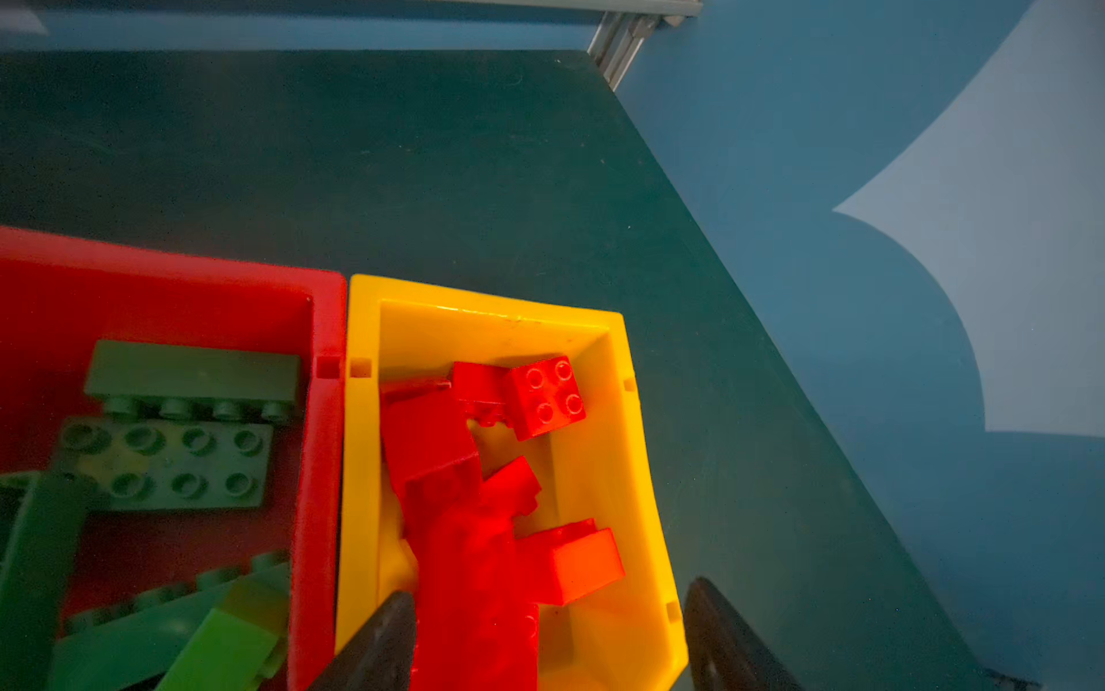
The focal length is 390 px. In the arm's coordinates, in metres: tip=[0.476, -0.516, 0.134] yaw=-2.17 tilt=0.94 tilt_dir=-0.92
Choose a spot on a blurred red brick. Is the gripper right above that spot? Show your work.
Blurred red brick: pixel (472, 569)
Going straight down, the gripper lands at: (480, 591)
Gap right in the picture ≈ -0.003 m
Gap up in the picture ≈ 0.006 m
Picture right, in the arm's axes = (cos(yaw), sin(yaw)) = (cos(-2.17), sin(-2.17)) = (-0.564, -0.826)
Picture up, in the arm's axes = (-sin(yaw), cos(yaw)) = (0.826, -0.564)
Move = gap right · picture right + gap up · picture up = -0.003 · (-0.564, -0.826) + 0.006 · (0.826, -0.564) = (0.007, -0.001) m
Goal = tip + move = (0.476, -0.516) + (0.007, -0.001) = (0.483, -0.517) m
Length of the move = √(0.007² + (-0.001)²) = 0.007 m
Lined up (within 0.02 m)? 0.007 < 0.02, so yes
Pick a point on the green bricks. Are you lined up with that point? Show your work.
Green bricks: pixel (167, 461)
Going straight down, the gripper lands at: (480, 591)
Gap right in the picture ≈ -0.114 m
Gap up in the picture ≈ 0.042 m
Picture right, in the arm's axes = (cos(yaw), sin(yaw)) = (cos(-2.17), sin(-2.17)) = (-0.564, -0.826)
Picture up, in the arm's axes = (-sin(yaw), cos(yaw)) = (0.826, -0.564)
Move = gap right · picture right + gap up · picture up = -0.114 · (-0.564, -0.826) + 0.042 · (0.826, -0.564) = (0.099, 0.070) m
Goal = tip + move = (0.476, -0.516) + (0.099, 0.070) = (0.575, -0.446) m
Length of the move = √(0.099² + 0.070²) = 0.121 m
Lined up (within 0.02 m)? 0.121 ≥ 0.02, so no
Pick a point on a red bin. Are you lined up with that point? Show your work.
Red bin: pixel (326, 431)
Going straight down, the gripper lands at: (480, 591)
Gap right in the picture ≈ -0.057 m
Gap up in the picture ≈ 0.044 m
Picture right, in the arm's axes = (cos(yaw), sin(yaw)) = (cos(-2.17), sin(-2.17)) = (-0.564, -0.826)
Picture up, in the arm's axes = (-sin(yaw), cos(yaw)) = (0.826, -0.564)
Move = gap right · picture right + gap up · picture up = -0.057 · (-0.564, -0.826) + 0.044 · (0.826, -0.564) = (0.068, 0.022) m
Goal = tip + move = (0.476, -0.516) + (0.068, 0.022) = (0.544, -0.494) m
Length of the move = √(0.068² + 0.022²) = 0.071 m
Lined up (within 0.02 m)? 0.071 ≥ 0.02, so no
